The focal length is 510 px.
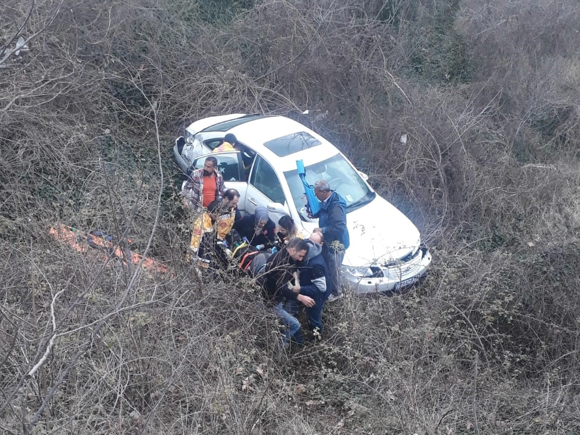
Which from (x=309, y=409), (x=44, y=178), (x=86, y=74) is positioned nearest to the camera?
(x=309, y=409)

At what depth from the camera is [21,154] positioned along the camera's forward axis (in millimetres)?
7478

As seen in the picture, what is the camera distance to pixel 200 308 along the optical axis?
501 centimetres

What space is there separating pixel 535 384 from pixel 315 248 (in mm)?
2571

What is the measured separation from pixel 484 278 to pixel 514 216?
2.60 m

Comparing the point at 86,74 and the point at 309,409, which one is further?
the point at 86,74

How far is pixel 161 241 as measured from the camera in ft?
18.5

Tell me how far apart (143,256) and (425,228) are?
17.6 ft

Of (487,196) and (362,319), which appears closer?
(362,319)

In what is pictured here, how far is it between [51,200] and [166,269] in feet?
9.67

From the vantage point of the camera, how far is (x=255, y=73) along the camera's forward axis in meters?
10.5

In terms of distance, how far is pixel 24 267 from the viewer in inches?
189

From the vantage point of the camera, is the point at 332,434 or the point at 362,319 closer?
the point at 332,434

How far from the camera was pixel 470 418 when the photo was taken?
14.2ft

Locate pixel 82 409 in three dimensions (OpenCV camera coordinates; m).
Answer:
(-1.41, 1.31, 3.46)

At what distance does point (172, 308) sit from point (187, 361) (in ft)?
1.56

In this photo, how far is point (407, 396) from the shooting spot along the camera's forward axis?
4.41 meters

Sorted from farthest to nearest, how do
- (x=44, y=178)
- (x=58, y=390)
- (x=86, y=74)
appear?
(x=86, y=74) → (x=44, y=178) → (x=58, y=390)

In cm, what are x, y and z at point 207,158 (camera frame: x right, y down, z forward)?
(-106, -75, 651)

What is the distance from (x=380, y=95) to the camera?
1051 centimetres

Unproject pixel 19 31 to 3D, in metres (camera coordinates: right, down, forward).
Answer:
(-1.69, -1.16, 3.17)

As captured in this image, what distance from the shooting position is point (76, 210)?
7.07m

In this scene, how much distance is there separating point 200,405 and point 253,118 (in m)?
5.03
